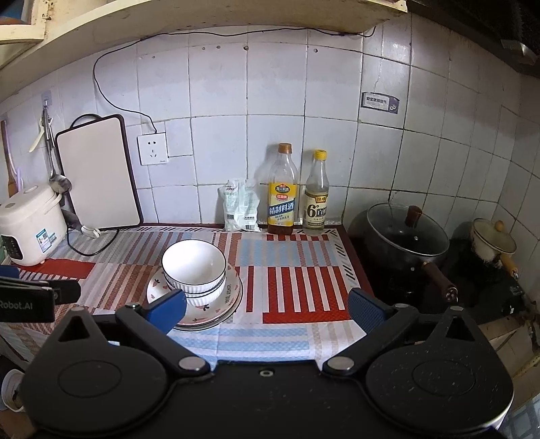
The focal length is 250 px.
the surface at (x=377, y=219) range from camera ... 26.3 inches
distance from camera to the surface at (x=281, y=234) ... 29.0 inches
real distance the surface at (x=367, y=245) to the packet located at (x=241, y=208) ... 14.3 inches
